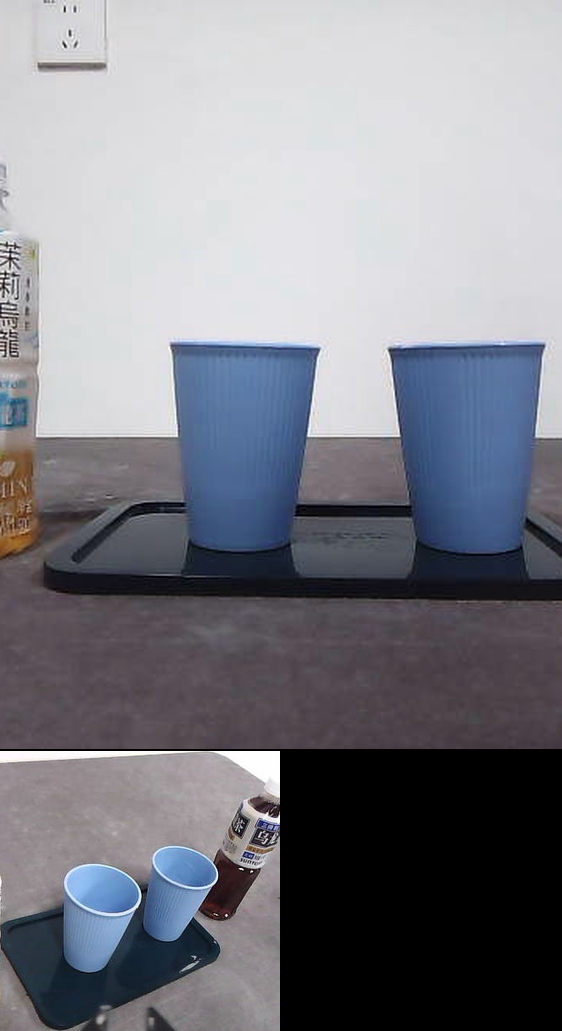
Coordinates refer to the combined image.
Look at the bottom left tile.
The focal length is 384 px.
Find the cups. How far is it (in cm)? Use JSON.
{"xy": [98, 923], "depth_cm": 39.0}
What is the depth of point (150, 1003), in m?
0.454
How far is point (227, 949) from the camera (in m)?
0.549
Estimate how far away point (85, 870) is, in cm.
42.7
